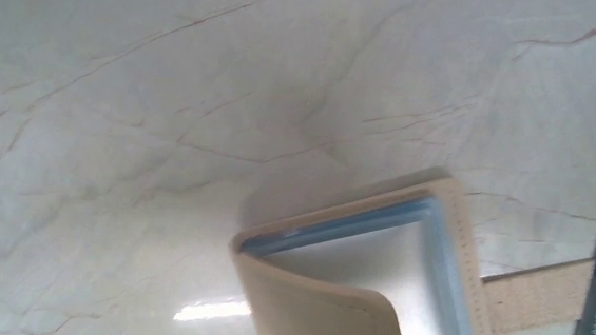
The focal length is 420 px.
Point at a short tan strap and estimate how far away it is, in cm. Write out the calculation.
Position in the image: (536, 298)
Edges: (486, 308), (587, 289)
Size in the image = √((587 - 486)² + (308 - 289)²) = 103 px
True size ≈ 3.6 cm
Depth = focal length × true size / size in the image = 420 × 3.6 / 103 = 14.7 cm
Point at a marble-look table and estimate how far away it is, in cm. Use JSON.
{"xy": [98, 109], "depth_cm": 14.3}
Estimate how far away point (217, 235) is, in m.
0.15
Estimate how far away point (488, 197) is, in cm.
14.2
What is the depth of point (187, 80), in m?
0.14
